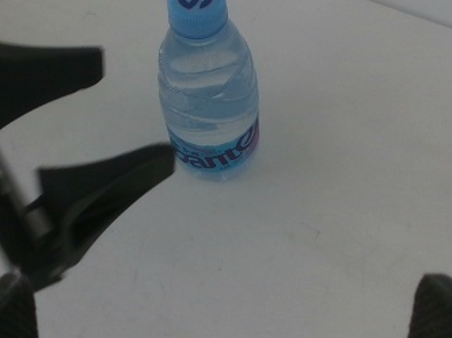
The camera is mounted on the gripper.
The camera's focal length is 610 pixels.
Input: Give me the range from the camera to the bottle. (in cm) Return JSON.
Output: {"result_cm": 34.2}
